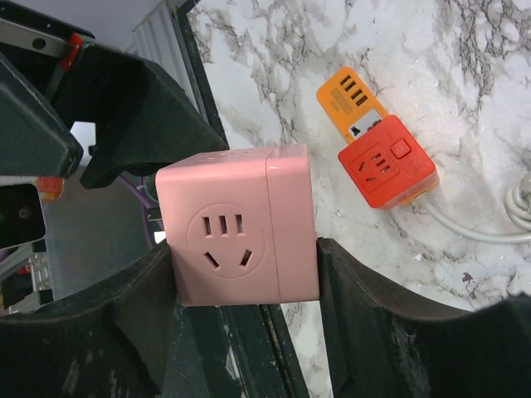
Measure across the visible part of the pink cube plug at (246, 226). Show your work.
Real size ~ 5.6 cm
Edge pixels: (166, 234), (312, 221)
Size in the image = sqrt((312 - 166)**2 + (234 - 221)**2) = 147 px
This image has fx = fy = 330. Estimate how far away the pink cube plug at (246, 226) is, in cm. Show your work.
Distance from the camera = focal length * real size / size in the image = 330 * 5.6 / 147 = 12.6 cm
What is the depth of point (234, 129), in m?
0.469
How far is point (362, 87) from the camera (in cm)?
34.3
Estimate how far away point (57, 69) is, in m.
0.174
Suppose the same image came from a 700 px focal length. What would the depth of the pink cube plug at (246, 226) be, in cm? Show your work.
Distance from the camera = focal length * real size / size in the image = 700 * 5.6 / 147 = 26.7 cm
